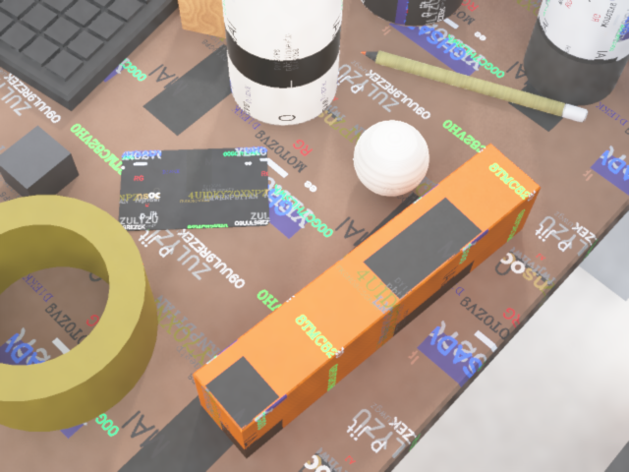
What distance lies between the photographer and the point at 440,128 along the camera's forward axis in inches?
21.93

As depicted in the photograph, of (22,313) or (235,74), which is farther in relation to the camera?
(235,74)

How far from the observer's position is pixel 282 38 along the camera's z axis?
48.2cm

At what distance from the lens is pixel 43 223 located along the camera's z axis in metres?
0.47

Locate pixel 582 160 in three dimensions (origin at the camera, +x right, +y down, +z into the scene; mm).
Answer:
(160, -45, 548)

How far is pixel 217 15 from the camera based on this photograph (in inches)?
22.45

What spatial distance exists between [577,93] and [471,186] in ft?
0.41

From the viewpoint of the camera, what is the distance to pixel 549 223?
1.726 feet

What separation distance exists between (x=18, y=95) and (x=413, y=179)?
0.819ft

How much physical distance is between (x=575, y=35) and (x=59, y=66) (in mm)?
304

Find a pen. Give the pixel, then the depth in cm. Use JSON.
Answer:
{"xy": [478, 86], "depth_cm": 56.4}

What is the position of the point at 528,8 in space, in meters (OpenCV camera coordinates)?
(0.141, -0.151, 0.605)

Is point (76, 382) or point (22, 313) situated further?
point (22, 313)

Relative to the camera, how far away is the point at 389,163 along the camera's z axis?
499 mm

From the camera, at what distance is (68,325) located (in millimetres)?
490

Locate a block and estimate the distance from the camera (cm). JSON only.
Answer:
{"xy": [37, 165], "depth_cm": 51.1}

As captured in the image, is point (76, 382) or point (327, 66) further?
point (327, 66)

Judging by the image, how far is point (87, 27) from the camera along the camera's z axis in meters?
0.57

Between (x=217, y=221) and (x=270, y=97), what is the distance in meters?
0.08
